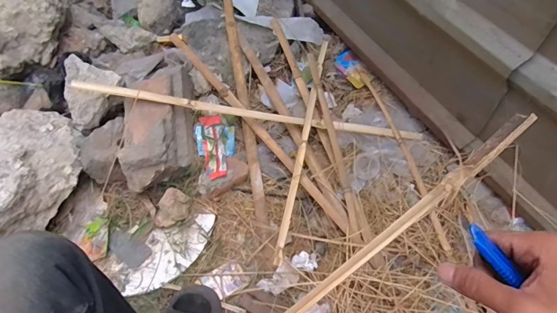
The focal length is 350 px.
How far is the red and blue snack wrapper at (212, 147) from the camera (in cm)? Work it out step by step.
Edge pixels: (212, 115), (218, 178)
Actual size: about 17.4 cm
Size in pixels = sqrt((218 - 212)^2 + (178 - 115)^2) = 63 px
Depth = focal length * actual size / size in pixels = 350 * 17.4 / 63 = 96.7 cm
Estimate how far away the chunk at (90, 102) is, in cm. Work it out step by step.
Edge pixels: (81, 58), (81, 130)
Actual size: about 19.4 cm
Size in pixels = 130 - 58 = 72 px
Depth = focal length * actual size / size in pixels = 350 * 19.4 / 72 = 94.3 cm
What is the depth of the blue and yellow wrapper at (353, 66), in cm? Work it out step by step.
Edge pixels: (339, 54), (365, 85)
Actual size: about 13.3 cm
Size in pixels = sqrt((365 - 339)^2 + (85 - 54)^2) = 40 px
Depth = focal length * actual size / size in pixels = 350 * 13.3 / 40 = 116.4 cm
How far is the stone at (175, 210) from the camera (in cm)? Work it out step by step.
Edge pixels: (170, 187), (170, 226)
Actual size: about 9.8 cm
Size in pixels = 226 - 187 = 39 px
Depth = focal length * actual size / size in pixels = 350 * 9.8 / 39 = 87.9 cm
